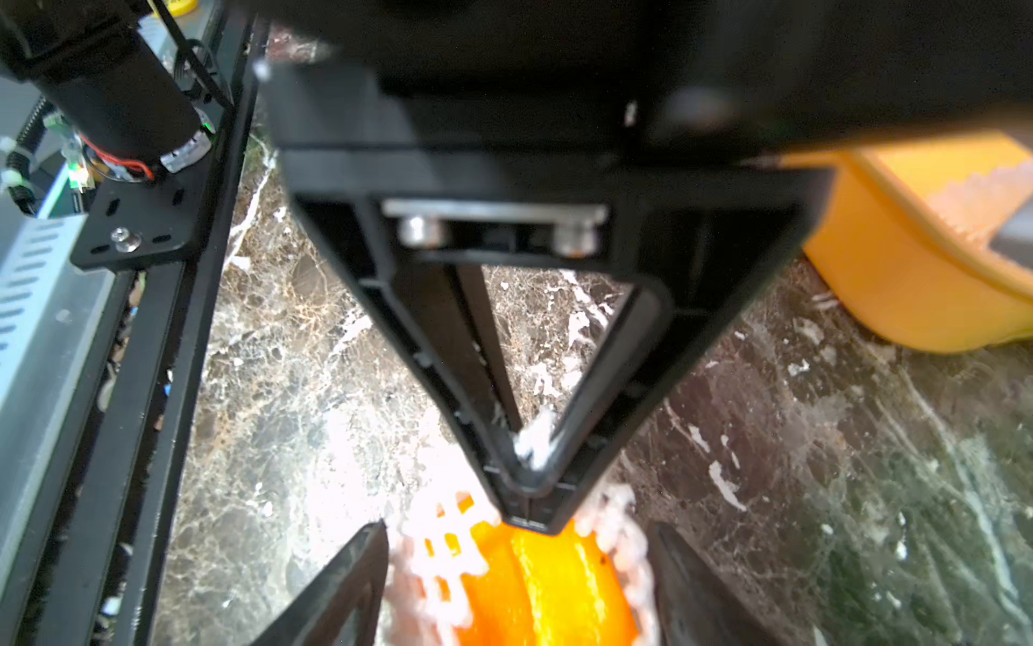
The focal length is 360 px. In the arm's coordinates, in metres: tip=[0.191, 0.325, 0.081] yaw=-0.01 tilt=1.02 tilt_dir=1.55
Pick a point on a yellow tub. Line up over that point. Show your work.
Yellow tub: pixel (909, 267)
Going straight down, the gripper lands at: (514, 538)
Offset right in the image ≈ 0.180 m
Offset up in the image ≈ 0.104 m
Image right, in the arm's axes = (cos(yaw), sin(yaw)) = (cos(-0.01), sin(-0.01)) = (1.000, -0.010)
Image up, in the arm's axes = (-sin(yaw), cos(yaw)) = (0.010, 1.000)
Move = offset right × image right + offset up × image up = 0.180 × (1.000, -0.010) + 0.104 × (0.010, 1.000) = (0.181, 0.102) m
Target = tip + move = (0.191, 0.325) + (0.181, 0.102) = (0.372, 0.427) m
Distance to move = √(0.181² + 0.102²) = 0.208 m
Lined up before the move (within 0.02 m)? 0.208 ≥ 0.02, so no
